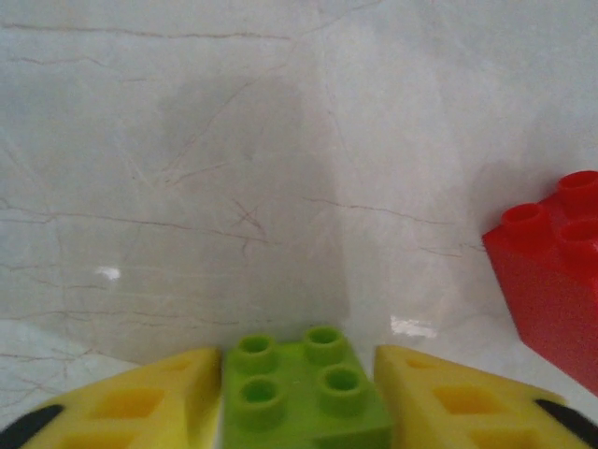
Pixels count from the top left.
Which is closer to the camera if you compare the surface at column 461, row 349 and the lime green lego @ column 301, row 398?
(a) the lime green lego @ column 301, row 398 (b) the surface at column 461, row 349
(a)
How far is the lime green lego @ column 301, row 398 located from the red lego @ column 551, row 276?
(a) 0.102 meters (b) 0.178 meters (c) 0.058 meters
(c)
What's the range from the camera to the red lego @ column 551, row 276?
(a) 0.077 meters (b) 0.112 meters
(a)
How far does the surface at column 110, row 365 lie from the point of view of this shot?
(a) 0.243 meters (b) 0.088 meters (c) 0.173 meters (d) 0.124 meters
(b)
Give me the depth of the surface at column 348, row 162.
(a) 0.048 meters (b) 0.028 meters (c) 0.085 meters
(c)
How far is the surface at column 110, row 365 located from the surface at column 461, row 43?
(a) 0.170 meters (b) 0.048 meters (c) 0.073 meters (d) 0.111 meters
(d)
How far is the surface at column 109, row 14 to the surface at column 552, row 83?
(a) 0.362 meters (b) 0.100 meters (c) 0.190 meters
(b)
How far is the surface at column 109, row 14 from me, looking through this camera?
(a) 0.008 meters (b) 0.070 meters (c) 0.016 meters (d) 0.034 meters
(b)
